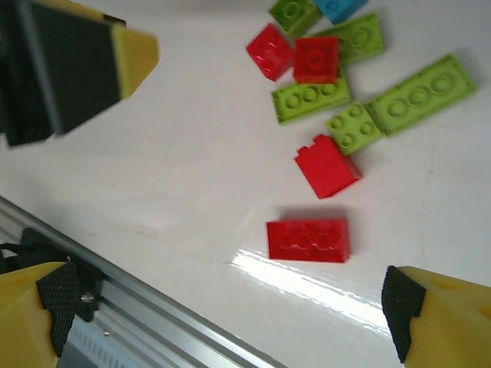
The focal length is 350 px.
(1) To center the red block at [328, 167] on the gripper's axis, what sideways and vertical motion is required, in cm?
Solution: 7.4 centimetres to the right and 5.1 centimetres down.
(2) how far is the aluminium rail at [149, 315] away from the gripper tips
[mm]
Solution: 350 millimetres.
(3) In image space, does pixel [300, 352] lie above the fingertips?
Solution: No.
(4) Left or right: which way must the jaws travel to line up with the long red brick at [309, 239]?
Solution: Right.
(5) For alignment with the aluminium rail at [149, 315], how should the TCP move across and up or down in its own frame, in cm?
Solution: 9.1 centimetres to the left and 27.0 centimetres down.
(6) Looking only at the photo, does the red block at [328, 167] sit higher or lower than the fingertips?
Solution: Higher.
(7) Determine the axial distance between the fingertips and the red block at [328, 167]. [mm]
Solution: 159 millimetres.
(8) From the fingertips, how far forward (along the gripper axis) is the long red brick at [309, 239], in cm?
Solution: 14.8 centimetres.
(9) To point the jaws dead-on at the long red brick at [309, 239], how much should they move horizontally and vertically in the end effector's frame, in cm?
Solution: 6.4 centimetres to the right and 11.0 centimetres down.
